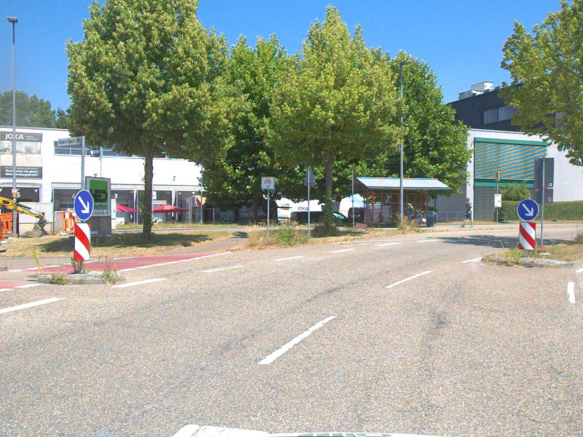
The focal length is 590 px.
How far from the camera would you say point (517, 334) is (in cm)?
753

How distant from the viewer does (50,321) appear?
7949mm

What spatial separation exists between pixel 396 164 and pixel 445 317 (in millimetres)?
29806

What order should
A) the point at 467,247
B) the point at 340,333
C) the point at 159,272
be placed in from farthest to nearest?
1. the point at 467,247
2. the point at 159,272
3. the point at 340,333

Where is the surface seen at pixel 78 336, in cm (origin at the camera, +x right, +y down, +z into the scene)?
(-250, 132, 702)

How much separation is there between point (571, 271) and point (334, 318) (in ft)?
30.9

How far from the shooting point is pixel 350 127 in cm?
2343

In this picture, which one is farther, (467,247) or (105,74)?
(467,247)

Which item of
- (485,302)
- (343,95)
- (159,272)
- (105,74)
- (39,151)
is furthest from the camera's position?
(39,151)

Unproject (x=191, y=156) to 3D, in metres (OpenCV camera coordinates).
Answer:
(-3.70, -2.18, 21.94)

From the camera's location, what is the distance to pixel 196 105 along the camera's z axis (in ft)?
67.2

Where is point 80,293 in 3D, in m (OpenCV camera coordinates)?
(-3.62, 1.23, 10.26)

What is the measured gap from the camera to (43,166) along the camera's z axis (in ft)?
184

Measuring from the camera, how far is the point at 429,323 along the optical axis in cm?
825

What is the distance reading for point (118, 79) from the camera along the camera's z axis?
20.3 m

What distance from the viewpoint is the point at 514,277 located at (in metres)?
13.5

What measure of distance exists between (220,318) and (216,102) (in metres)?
17.1

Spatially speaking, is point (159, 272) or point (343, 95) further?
point (343, 95)

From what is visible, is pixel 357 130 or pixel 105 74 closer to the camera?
pixel 105 74

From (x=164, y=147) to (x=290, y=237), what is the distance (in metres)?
5.58

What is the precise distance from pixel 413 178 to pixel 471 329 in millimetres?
27545

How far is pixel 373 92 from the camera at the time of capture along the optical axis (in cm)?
2296

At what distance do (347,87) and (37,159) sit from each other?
4185 cm
